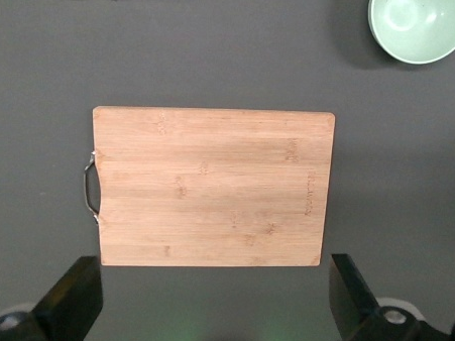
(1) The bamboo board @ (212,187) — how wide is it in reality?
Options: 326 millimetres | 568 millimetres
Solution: 326 millimetres
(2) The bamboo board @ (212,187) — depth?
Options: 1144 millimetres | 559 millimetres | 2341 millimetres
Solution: 559 millimetres
